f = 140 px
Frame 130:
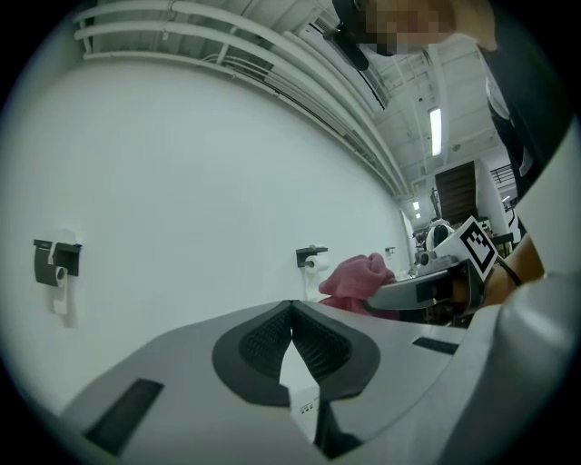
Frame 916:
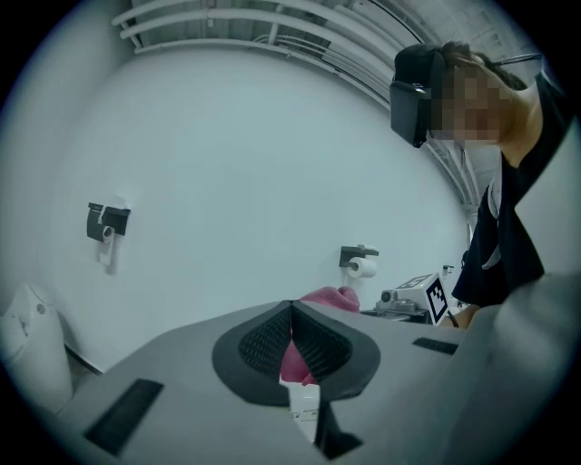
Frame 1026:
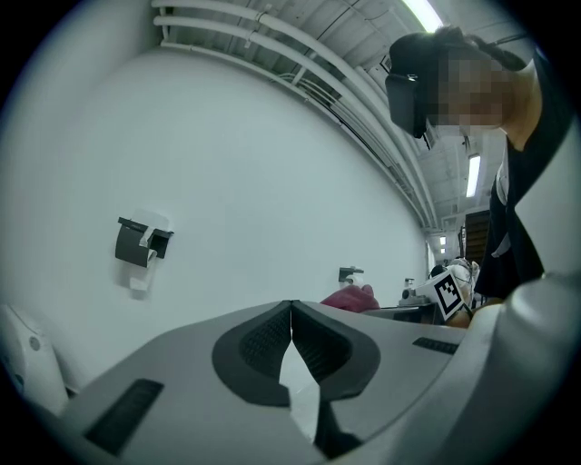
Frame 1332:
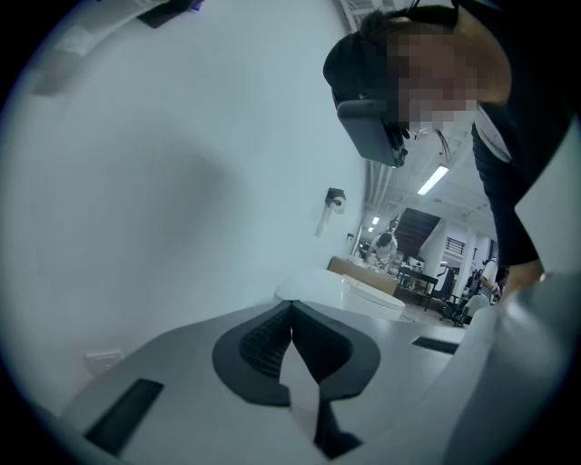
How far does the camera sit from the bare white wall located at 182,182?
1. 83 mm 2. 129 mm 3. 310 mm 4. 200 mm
4.
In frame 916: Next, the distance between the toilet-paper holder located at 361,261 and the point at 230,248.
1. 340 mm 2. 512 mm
2.
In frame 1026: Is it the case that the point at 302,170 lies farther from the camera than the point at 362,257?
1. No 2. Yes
1.
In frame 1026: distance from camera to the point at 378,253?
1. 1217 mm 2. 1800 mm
1.
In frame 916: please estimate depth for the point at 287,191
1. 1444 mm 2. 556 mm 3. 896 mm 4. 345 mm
2.
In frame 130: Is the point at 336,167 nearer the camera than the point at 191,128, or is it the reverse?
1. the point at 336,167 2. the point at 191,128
2.
